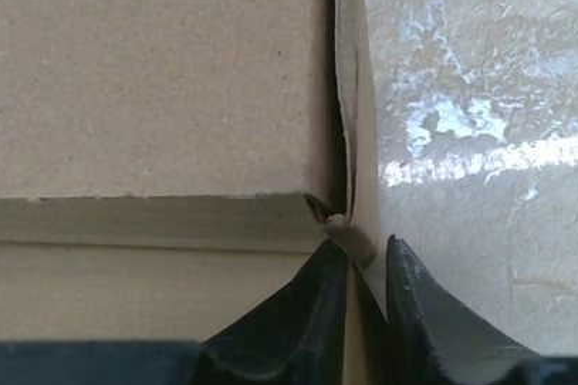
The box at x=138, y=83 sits 9.6 centimetres from the camera.
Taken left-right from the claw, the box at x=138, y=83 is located 3.8 centimetres left.
